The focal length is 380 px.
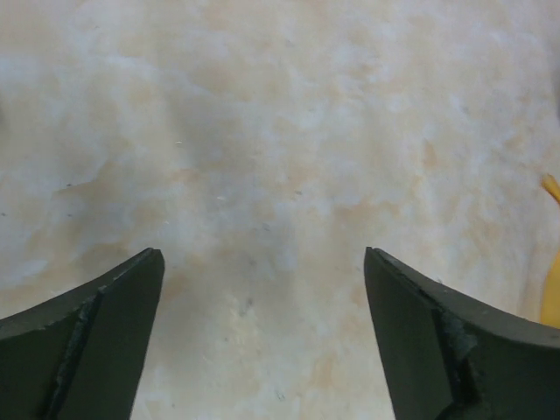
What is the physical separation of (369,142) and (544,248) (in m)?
0.210

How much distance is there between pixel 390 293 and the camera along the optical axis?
0.392 ft

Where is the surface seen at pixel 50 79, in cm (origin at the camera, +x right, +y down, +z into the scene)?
(-9.6, -5.5, 15.2)

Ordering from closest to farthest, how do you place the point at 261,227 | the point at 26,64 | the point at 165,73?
the point at 26,64 < the point at 165,73 < the point at 261,227

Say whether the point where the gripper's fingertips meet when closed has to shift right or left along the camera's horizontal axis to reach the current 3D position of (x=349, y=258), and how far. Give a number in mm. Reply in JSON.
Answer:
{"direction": "right", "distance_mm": 48}

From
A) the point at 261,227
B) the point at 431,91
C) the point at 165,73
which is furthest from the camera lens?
the point at 431,91

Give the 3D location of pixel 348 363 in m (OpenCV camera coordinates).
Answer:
(0.040, 0.089, 0.220)

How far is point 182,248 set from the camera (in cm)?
17.6

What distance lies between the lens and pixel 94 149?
0.521 ft

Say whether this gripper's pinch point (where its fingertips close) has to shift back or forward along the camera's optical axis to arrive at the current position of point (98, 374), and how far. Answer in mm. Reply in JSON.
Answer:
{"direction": "back", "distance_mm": 58}

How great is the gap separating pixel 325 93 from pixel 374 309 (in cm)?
13.6

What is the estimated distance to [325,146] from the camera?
0.726 feet

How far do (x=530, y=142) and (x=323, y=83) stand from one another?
8.63 inches

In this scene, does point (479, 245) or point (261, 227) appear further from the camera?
point (479, 245)

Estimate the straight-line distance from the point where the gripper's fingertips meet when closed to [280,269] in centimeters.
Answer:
5.4

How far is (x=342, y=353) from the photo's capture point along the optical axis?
21.8 centimetres

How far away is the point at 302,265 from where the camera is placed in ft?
0.683

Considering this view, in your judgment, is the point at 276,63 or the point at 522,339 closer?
the point at 522,339

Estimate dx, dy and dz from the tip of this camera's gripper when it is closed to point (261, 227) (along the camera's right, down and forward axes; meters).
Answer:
(-0.003, -0.010, 0.048)

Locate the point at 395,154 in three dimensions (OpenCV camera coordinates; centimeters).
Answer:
(7.5, -3.6, 25.0)

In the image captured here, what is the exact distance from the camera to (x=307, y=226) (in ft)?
0.695

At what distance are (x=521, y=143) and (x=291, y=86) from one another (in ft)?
0.742

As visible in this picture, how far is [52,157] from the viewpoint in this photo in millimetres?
151

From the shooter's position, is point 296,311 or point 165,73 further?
point 296,311

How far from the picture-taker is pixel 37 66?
0.150m

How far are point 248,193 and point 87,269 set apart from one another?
3.28 inches
